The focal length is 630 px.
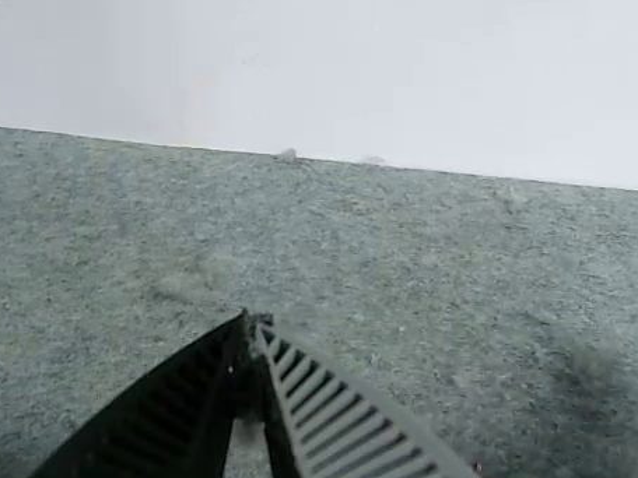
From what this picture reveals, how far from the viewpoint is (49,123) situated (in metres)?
0.458

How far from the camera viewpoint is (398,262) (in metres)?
0.367

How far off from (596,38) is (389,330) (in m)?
0.251

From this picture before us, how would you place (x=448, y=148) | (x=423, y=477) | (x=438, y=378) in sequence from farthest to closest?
(x=448, y=148) → (x=438, y=378) → (x=423, y=477)

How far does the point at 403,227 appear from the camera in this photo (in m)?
0.399

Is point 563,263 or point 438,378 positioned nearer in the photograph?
point 438,378

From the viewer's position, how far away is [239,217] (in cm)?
38.7

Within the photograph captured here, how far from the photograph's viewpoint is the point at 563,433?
275 millimetres

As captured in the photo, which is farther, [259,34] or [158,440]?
[259,34]

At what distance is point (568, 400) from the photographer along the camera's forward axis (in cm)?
29.2

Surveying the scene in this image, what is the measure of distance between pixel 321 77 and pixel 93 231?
7.41 inches

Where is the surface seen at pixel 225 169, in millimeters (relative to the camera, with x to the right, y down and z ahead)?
(-65, -48, 435)

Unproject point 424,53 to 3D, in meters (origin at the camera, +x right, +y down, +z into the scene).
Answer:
(0.070, -0.124, 0.429)

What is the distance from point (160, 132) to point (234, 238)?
0.141 m

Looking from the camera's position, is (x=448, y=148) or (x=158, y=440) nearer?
(x=158, y=440)

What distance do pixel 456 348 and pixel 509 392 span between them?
0.105 ft

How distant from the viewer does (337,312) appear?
1.060ft

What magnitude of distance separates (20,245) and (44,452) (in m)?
0.143

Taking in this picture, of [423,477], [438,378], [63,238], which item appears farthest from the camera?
[63,238]

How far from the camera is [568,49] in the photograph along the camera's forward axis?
16.80 inches

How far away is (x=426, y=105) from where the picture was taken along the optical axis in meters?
0.448

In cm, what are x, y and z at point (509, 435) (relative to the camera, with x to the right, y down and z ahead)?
(8.0, 8.3, 27.1)

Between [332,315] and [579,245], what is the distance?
0.180 meters
